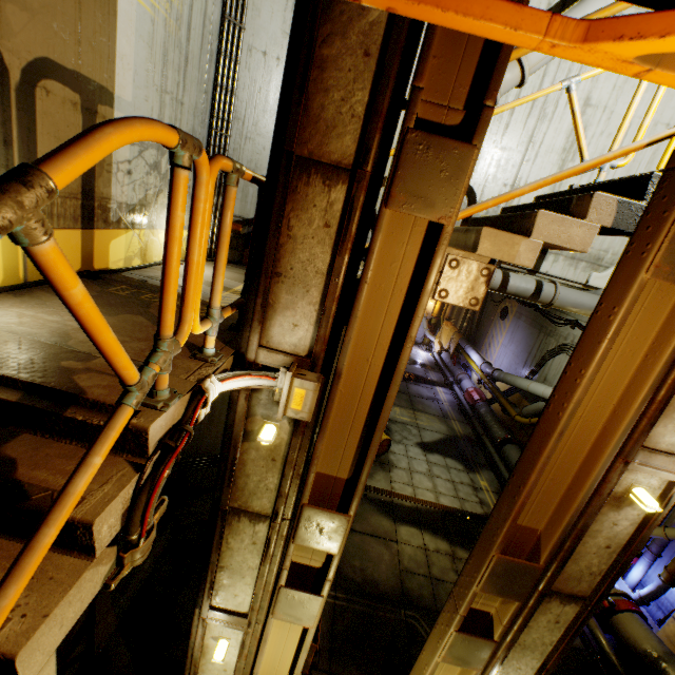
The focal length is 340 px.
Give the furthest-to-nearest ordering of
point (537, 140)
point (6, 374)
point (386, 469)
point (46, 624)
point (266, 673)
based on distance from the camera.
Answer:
point (386, 469) > point (537, 140) > point (266, 673) > point (6, 374) > point (46, 624)

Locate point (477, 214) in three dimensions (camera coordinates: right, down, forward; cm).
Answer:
(311, -273, 750)

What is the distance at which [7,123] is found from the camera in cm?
250

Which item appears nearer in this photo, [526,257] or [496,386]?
[526,257]

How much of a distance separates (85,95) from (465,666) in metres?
6.60

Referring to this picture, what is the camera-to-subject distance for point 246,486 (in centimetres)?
306

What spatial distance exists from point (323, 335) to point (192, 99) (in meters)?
4.36

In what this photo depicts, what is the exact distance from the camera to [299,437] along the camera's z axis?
2787 mm

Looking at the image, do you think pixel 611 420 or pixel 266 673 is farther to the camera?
pixel 266 673

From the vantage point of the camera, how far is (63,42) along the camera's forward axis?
2.75 m

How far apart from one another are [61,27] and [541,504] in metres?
5.64

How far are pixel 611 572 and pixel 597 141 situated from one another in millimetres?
7810

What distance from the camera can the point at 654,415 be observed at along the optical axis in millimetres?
2500

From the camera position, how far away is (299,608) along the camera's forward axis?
3348 millimetres

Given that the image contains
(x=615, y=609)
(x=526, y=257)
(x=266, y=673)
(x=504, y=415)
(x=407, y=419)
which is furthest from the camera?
(x=504, y=415)

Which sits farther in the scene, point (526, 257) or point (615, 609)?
point (615, 609)

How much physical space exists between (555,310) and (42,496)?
17001 mm

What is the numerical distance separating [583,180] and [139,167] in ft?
27.2

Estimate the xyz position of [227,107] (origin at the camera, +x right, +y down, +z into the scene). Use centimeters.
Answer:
(-171, -358, 524)

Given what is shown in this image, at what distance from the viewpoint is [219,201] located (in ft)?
18.8

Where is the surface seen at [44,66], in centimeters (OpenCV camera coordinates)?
(-230, -213, 265)

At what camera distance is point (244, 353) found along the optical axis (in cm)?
268

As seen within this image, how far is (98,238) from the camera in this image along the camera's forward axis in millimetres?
3650
